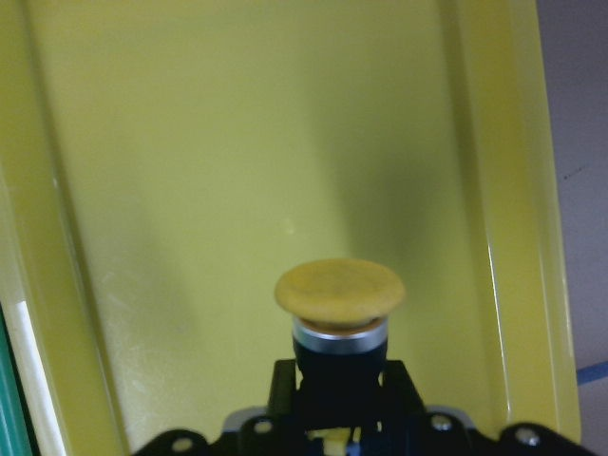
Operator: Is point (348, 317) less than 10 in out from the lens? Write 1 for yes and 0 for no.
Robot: 1
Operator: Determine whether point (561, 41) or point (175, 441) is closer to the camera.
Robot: Point (175, 441).
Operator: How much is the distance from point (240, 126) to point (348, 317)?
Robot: 5.2 in.
